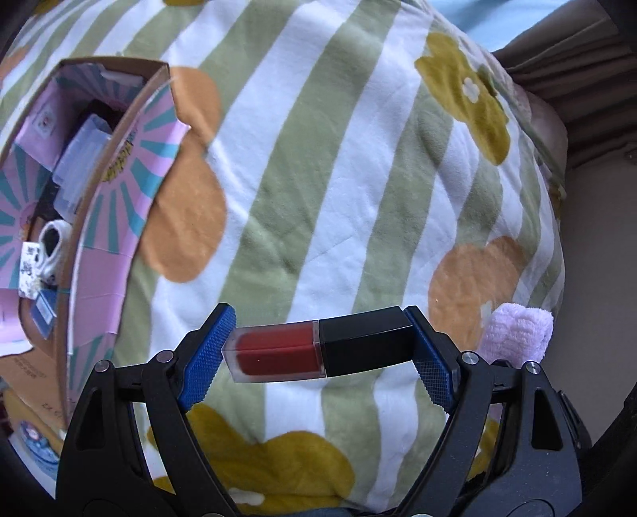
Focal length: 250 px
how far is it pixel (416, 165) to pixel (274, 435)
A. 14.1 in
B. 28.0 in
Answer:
A
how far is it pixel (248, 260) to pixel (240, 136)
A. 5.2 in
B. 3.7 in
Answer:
A
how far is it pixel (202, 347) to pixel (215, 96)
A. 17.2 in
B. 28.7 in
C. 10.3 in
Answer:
C
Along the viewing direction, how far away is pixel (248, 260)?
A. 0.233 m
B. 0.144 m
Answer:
A
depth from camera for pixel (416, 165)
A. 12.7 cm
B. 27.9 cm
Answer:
B
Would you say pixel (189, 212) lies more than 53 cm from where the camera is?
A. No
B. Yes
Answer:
A
